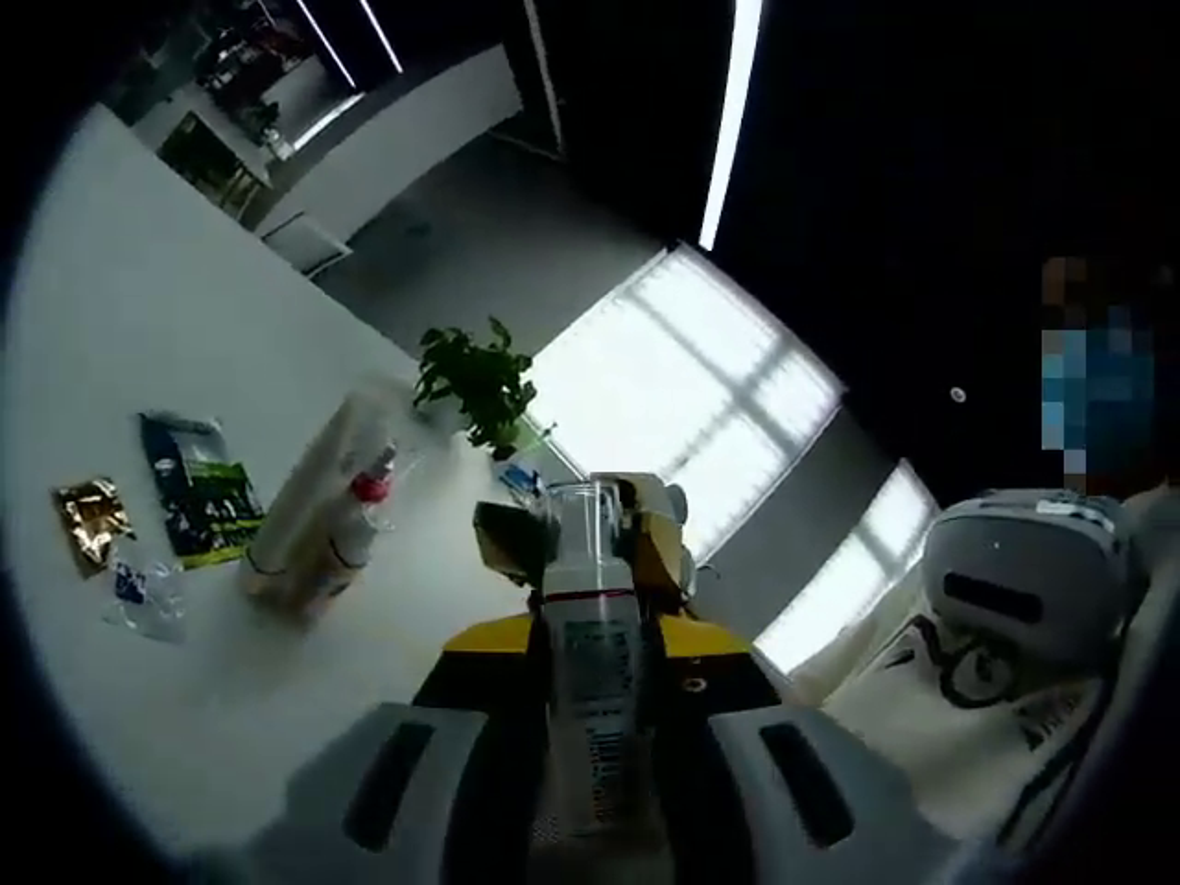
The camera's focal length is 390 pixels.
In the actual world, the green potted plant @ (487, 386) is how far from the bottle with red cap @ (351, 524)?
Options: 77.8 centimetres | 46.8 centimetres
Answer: 77.8 centimetres
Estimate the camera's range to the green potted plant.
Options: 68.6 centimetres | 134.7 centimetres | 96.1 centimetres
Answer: 96.1 centimetres
